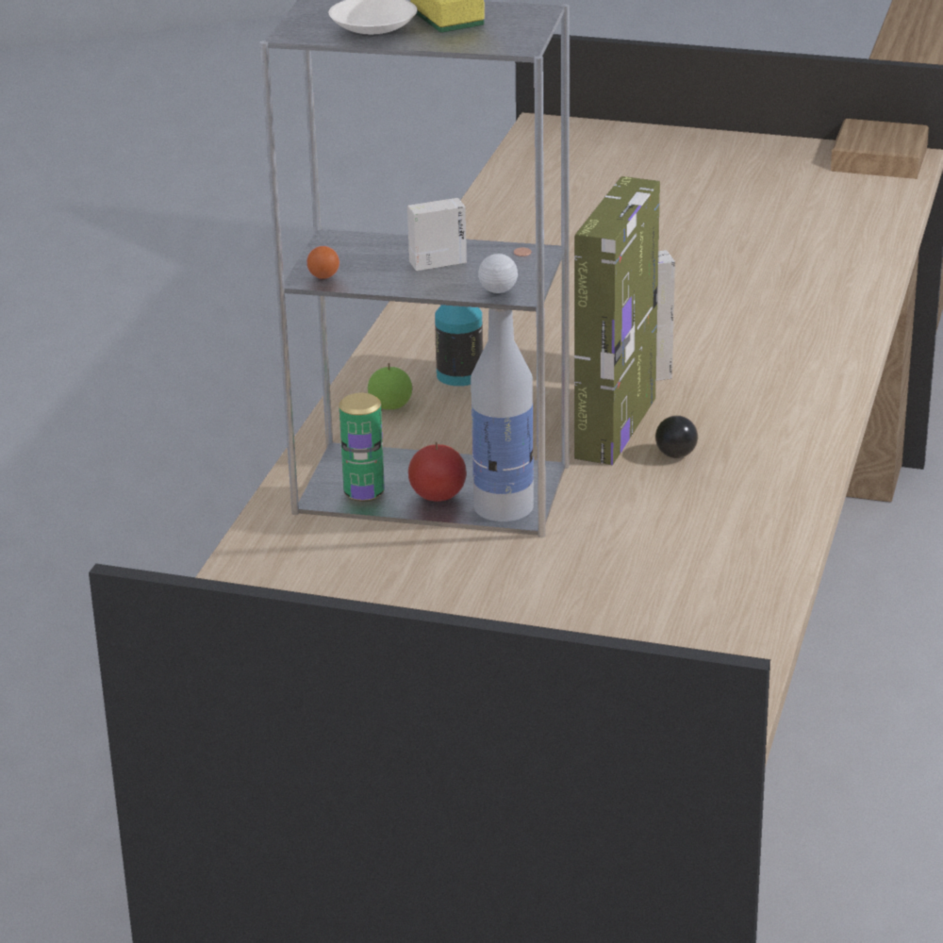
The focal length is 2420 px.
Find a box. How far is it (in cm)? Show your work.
Position in the image: (437, 234)
Opposite edges: (436, 201), (438, 267)
Apparent size = sqrt((438 - 436)^2 + (267 - 201)^2) = 66 px
Physical size: about 8.2 cm
Depth = focal length * physical size / apparent size = 2420 * 8.2 / 66 = 300.7 cm
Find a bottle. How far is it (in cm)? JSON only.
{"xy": [457, 343], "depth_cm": 335.5}
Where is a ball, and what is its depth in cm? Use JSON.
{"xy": [322, 262], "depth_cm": 293.5}
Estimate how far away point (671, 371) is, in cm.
338.8
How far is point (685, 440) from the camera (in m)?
3.169
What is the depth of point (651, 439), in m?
3.247
